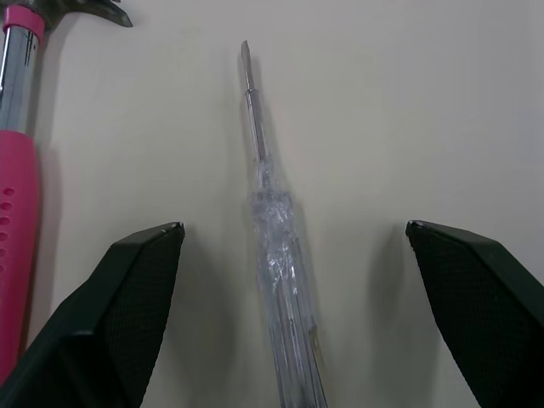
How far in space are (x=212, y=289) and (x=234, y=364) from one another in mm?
22

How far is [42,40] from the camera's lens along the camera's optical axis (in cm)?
11.9

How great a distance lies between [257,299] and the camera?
0.100 meters

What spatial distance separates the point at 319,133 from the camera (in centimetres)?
11.5

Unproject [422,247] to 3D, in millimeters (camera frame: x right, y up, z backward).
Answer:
(41, -12, -90)

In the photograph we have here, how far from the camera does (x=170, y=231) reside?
91 millimetres

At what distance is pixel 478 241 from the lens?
0.073m

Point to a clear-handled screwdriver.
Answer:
(276, 255)

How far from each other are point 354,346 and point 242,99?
0.090 meters

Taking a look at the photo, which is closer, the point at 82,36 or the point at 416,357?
the point at 416,357

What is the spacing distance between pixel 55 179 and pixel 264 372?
3.70 inches

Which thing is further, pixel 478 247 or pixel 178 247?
pixel 178 247

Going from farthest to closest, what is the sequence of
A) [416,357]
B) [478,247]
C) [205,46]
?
[205,46]
[416,357]
[478,247]

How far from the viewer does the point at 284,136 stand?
11.5 centimetres

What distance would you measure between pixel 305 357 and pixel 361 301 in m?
0.023

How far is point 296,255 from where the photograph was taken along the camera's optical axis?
104 millimetres

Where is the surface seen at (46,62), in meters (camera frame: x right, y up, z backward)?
(-0.088, 0.055, -0.128)

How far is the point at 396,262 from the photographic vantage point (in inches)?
4.04
